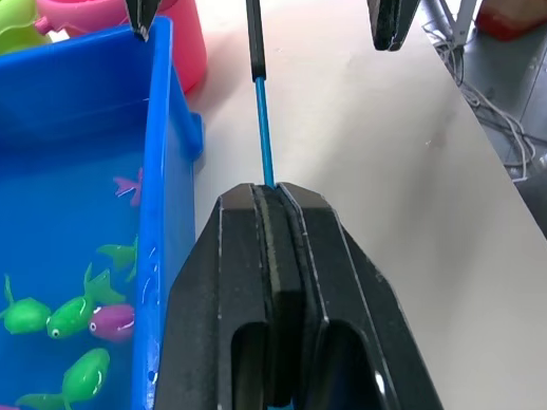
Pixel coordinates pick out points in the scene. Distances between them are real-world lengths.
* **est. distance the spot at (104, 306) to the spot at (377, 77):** 26.8 centimeters.
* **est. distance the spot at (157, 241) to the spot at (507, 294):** 17.1 centimeters.
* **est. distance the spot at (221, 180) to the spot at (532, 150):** 104.7 centimeters.
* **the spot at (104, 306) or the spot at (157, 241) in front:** The spot at (157, 241).
